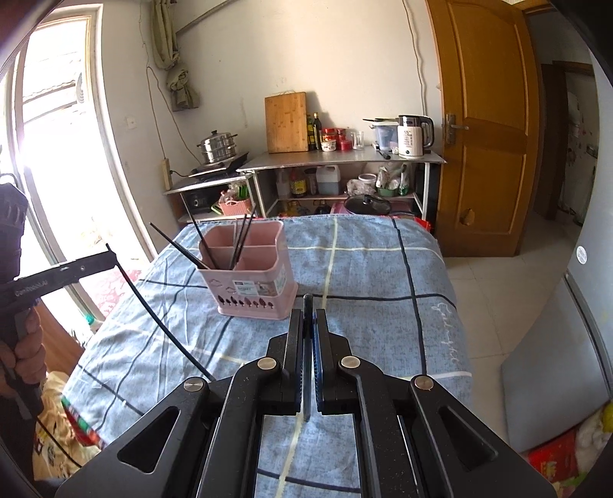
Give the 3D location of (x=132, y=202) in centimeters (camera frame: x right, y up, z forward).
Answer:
(-115.1, 36.8, 123.8)

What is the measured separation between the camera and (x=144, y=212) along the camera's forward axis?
1.326 meters

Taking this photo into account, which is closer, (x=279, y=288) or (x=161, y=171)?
(x=279, y=288)

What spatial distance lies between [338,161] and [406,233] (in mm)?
774

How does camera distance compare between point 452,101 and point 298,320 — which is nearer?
point 298,320

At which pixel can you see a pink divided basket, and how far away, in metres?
(253, 292), 0.375 metres

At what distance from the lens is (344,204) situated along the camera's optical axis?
1433 mm

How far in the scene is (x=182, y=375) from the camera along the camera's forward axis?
1.044ft

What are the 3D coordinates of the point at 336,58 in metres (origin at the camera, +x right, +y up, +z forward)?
(0.217, 1.343, 1.164)

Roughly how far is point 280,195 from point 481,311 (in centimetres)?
156.2

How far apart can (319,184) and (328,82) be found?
0.753 metres

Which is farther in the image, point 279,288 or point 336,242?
point 336,242

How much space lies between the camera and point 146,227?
4.502ft

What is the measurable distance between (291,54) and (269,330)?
174.1 centimetres

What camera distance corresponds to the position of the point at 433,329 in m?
0.320

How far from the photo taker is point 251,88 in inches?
54.67

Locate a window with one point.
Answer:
[57,153]

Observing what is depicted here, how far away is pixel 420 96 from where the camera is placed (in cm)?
119.1

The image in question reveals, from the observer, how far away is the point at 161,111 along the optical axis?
49.49 inches
